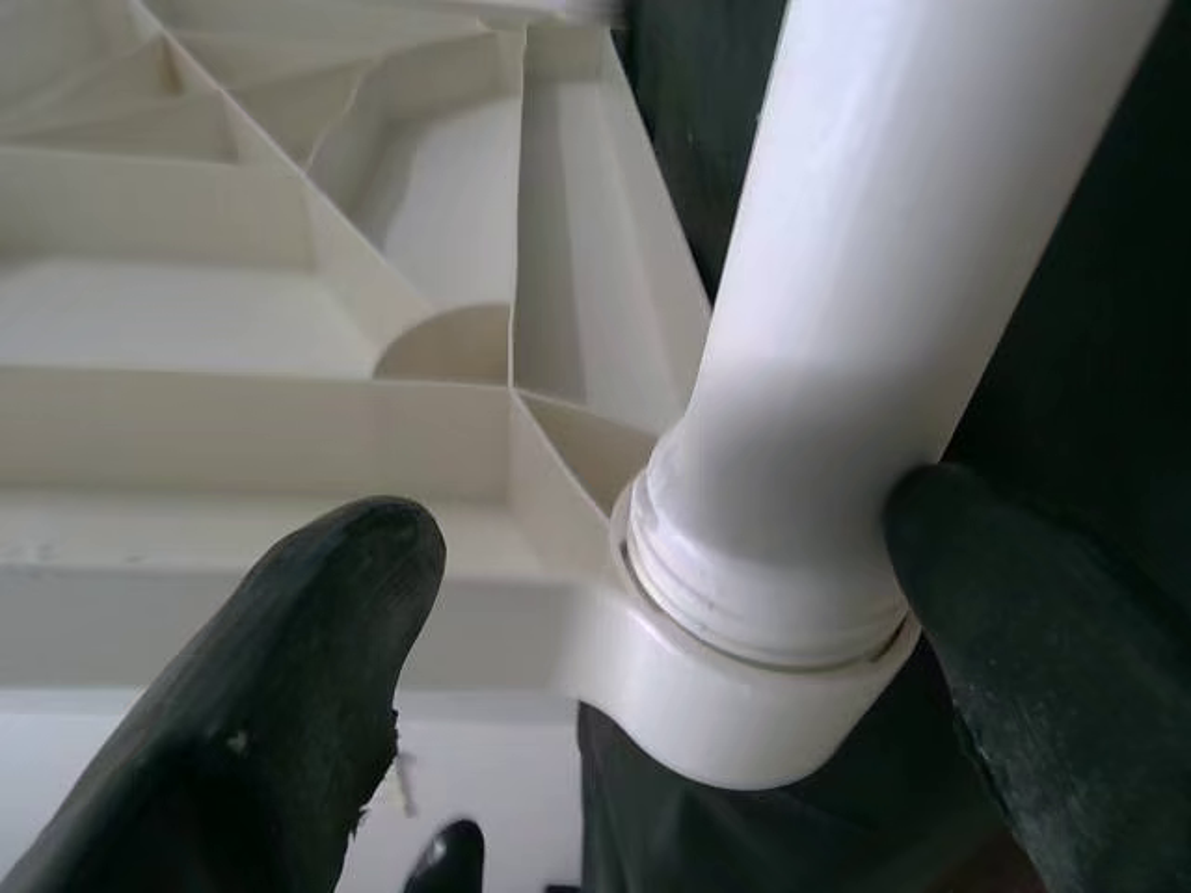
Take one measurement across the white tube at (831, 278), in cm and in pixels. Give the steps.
Actual size ~ 3.4 cm
Endpoints: (734, 237), (992, 347)
Apparent size = sqrt((992 - 734)**2 + (347 - 237)**2) = 280 px
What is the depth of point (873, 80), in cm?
7.6
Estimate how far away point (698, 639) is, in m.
0.115
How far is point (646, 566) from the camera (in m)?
0.118
